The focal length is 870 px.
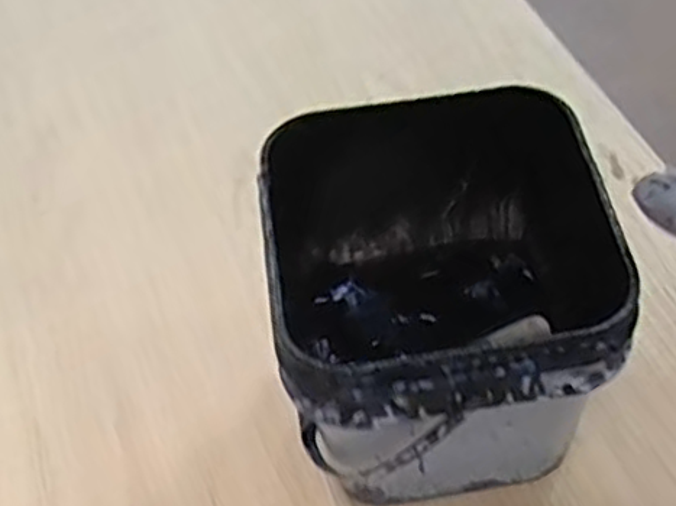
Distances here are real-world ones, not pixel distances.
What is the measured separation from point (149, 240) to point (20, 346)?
13.7 centimetres

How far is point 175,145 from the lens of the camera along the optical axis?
848mm

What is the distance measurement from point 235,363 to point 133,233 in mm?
171

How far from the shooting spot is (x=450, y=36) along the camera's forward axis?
0.902 metres

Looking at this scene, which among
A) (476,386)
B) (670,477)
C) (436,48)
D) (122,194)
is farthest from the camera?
(436,48)

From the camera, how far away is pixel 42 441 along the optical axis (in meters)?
0.659

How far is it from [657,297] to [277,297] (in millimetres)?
350

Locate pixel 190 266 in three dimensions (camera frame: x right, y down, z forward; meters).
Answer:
(-0.123, 0.014, 0.749)

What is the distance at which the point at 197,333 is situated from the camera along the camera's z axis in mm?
705

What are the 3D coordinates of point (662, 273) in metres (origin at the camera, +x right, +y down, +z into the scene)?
(0.264, 0.017, 0.687)

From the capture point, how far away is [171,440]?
64.6 cm

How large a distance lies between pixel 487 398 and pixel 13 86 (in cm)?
63.6

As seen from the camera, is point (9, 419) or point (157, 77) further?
point (157, 77)

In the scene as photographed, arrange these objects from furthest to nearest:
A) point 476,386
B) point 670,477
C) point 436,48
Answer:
point 436,48 → point 670,477 → point 476,386

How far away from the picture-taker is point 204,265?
29.38 inches

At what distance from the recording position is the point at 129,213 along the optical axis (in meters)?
0.794

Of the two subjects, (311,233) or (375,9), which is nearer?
(311,233)

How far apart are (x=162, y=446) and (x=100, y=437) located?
0.162ft

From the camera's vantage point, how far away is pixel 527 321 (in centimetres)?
46.1

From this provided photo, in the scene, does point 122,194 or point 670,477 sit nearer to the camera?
point 670,477

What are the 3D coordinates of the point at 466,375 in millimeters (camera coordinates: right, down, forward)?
(69, 66, 457)

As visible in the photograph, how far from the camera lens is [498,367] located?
1.499 ft

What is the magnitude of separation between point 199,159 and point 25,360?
0.242m
